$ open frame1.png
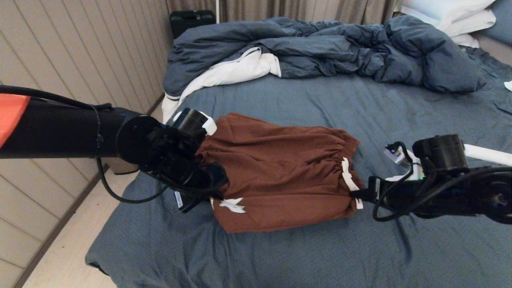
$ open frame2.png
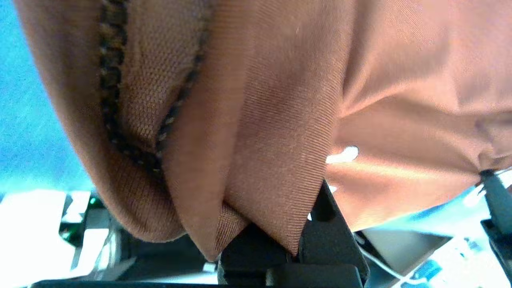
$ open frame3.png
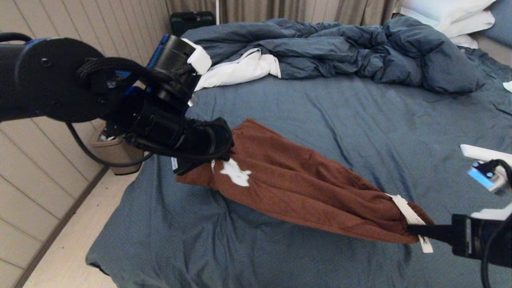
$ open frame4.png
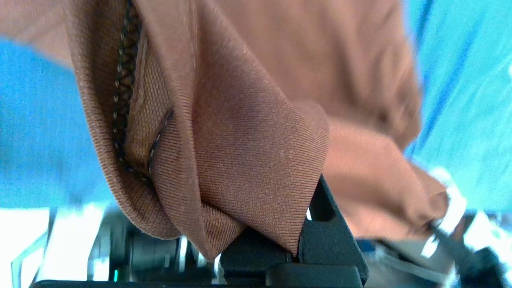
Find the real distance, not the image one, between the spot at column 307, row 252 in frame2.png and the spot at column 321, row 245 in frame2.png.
5 mm
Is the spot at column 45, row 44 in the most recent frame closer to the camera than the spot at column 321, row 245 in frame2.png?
No
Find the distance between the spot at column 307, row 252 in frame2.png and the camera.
74 mm
